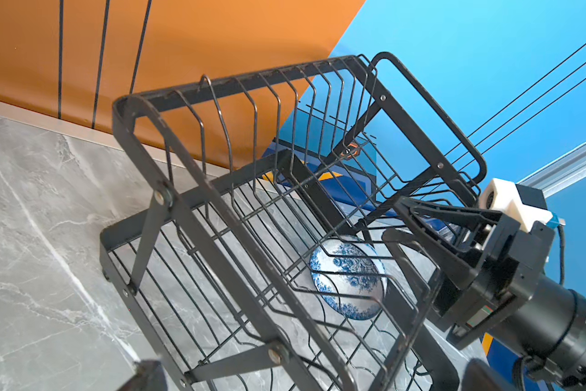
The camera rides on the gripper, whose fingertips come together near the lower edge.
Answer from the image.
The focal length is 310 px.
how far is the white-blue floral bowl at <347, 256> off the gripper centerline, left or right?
5.2 cm right, roughly.

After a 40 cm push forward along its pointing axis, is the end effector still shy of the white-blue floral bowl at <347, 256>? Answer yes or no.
no

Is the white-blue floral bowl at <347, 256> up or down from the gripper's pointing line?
Go down.

